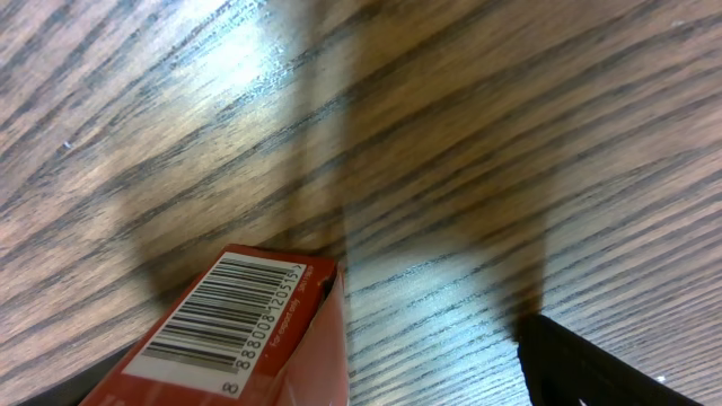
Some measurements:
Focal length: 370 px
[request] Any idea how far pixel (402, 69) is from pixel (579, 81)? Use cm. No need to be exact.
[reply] 3
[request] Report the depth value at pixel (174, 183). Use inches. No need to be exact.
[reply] 3
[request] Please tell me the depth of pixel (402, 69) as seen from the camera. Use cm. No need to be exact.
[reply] 7
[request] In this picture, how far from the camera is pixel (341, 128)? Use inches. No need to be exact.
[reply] 3
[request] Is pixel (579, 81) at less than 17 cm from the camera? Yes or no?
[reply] Yes
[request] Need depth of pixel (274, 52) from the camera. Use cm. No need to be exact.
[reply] 7
